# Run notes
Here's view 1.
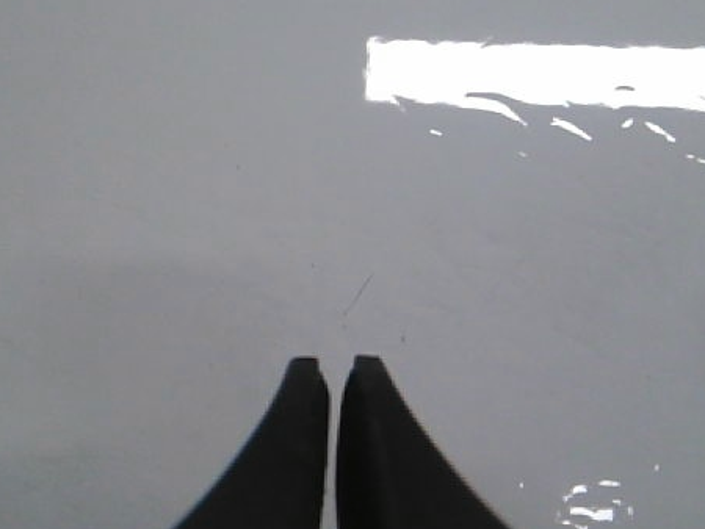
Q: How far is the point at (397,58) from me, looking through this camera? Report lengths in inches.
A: Around 10.3 inches.
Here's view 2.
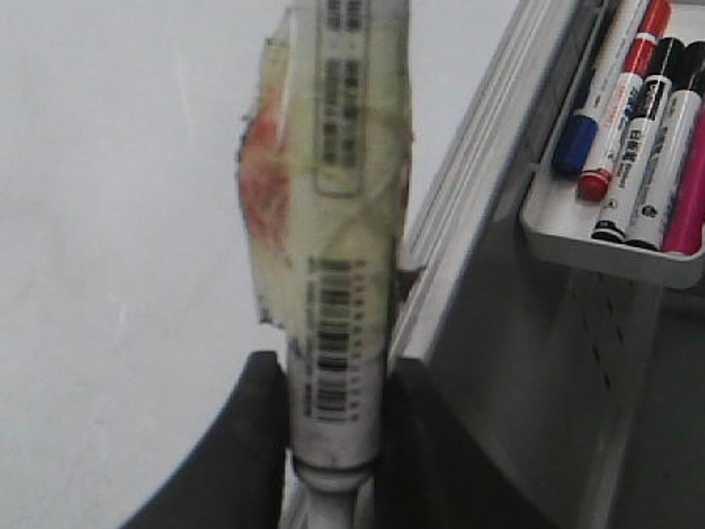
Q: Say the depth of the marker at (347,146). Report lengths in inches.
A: The camera is 3.3 inches from the marker at (347,146).
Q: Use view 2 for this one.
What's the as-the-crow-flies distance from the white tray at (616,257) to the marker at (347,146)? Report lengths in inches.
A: Estimated: 12.4 inches.
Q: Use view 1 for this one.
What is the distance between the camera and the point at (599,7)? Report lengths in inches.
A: Somewhere near 10.5 inches.
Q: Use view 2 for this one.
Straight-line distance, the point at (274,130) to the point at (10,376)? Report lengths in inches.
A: Straight line: 4.3 inches.
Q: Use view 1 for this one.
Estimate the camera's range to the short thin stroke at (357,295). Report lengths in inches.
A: Approximately 10.0 inches.
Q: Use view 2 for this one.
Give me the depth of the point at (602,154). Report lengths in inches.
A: It's about 15.9 inches away.
